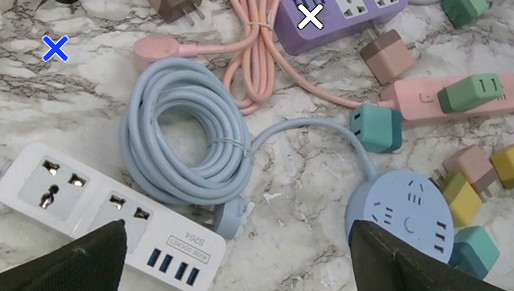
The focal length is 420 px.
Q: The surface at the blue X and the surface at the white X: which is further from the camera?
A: surface at the white X
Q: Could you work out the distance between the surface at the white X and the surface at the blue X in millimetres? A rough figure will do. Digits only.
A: 229
